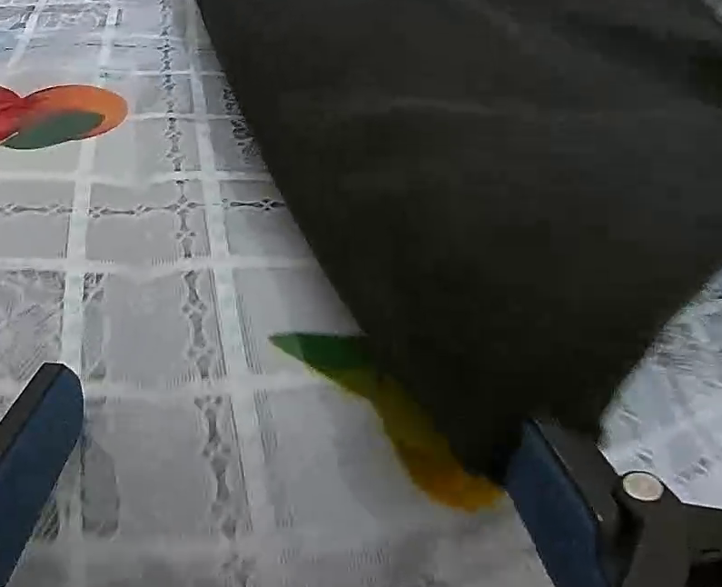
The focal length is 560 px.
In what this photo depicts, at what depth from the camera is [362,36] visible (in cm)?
17.6

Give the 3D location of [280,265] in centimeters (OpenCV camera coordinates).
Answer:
(-2.3, -0.8, 15.9)

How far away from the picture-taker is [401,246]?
132 millimetres

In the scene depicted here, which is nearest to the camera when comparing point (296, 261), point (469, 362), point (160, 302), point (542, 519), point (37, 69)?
point (542, 519)

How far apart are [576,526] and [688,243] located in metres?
0.097

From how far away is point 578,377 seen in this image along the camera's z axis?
0.395 feet

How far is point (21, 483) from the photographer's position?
2.91 inches

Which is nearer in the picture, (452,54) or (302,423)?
(302,423)

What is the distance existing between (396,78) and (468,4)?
0.061m

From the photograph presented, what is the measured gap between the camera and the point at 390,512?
4.91 inches

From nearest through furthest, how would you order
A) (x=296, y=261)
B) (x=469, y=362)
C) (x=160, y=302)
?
(x=469, y=362) < (x=160, y=302) < (x=296, y=261)

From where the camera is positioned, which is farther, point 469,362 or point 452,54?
point 452,54

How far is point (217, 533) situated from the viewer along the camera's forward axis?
11.0 centimetres

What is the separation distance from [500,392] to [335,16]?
14.1cm

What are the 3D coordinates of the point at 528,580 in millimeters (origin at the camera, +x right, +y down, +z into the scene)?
(44, 73, 124)

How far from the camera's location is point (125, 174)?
168 mm

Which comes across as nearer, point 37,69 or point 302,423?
point 302,423

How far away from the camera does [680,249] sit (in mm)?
136

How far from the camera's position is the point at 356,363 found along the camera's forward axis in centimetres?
14.7

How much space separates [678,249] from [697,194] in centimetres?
2.6

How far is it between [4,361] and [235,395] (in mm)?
59

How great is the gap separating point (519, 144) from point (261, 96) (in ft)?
0.272

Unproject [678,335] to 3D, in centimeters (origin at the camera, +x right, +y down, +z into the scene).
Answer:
(11.9, 1.9, 18.5)
